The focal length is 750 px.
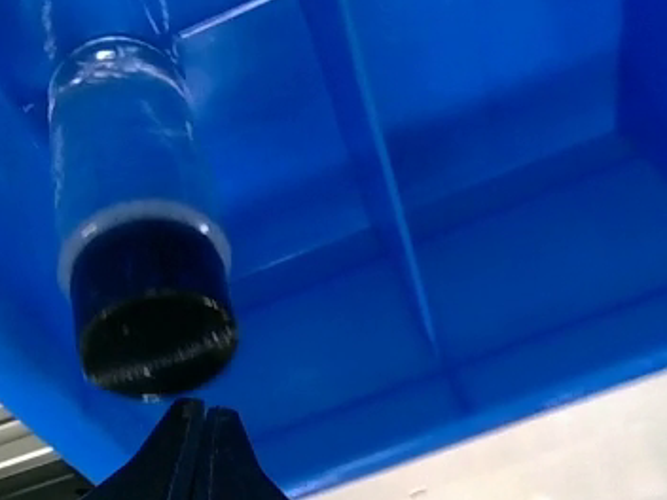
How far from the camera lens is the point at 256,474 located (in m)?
0.10

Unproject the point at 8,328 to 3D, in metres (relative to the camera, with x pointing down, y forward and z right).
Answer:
(0.015, 0.135, -0.062)

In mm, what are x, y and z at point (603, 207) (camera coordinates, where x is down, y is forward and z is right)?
(-12, 232, 78)

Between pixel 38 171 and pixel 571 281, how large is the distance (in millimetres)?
146

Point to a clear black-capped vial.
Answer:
(133, 197)

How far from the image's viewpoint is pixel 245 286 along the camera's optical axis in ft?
0.79

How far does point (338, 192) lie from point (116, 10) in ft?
0.29

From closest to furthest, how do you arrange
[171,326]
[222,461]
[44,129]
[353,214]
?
[222,461] < [171,326] < [44,129] < [353,214]

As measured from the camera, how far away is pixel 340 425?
203 mm

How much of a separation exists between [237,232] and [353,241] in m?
0.04

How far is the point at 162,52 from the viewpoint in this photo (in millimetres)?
188

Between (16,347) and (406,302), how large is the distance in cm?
12.0

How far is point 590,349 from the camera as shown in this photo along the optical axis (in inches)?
8.01

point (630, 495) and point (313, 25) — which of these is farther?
point (630, 495)

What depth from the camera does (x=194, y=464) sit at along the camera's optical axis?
0.10 m

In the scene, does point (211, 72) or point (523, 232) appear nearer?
point (211, 72)

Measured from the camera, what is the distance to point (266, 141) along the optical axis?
21.8 cm

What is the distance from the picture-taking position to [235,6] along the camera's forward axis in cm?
18.8
